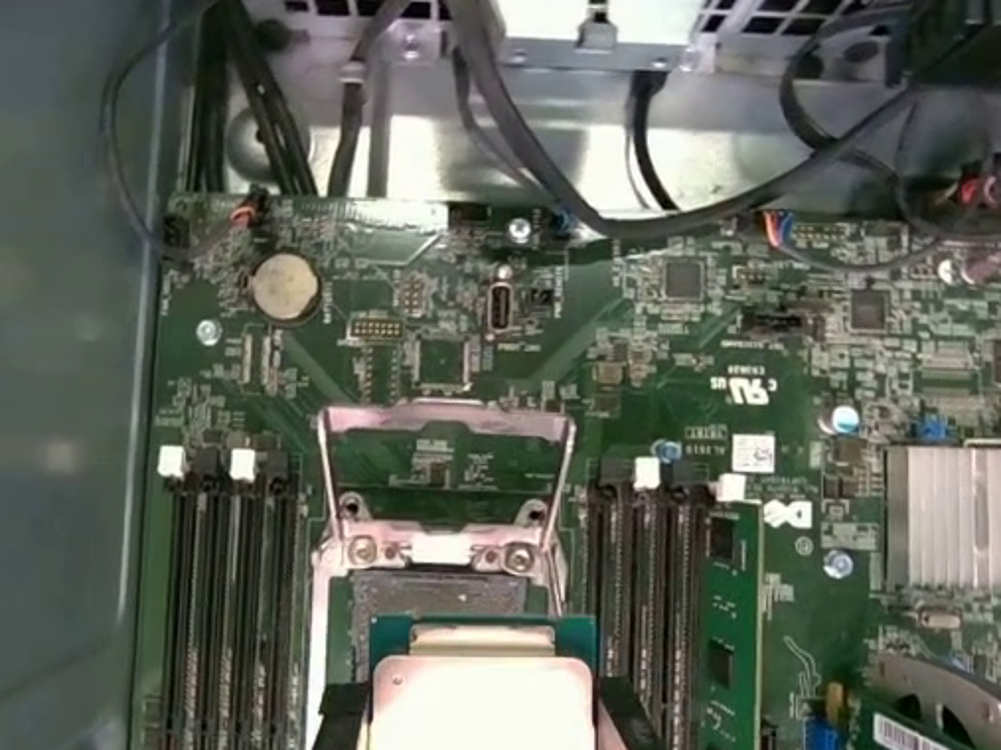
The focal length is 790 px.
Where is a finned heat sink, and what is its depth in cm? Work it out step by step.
Location: (976, 520)
Edges: (971, 447), (971, 587)
Size in pixels = 587 - 447 = 140 px
True size: about 4.1 cm
Distance from the camera = focal length * true size / size in pixels = 790 * 4.1 / 140 = 23.1 cm
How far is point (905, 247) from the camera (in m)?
0.244
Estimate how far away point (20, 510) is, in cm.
17.2
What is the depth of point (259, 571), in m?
0.233
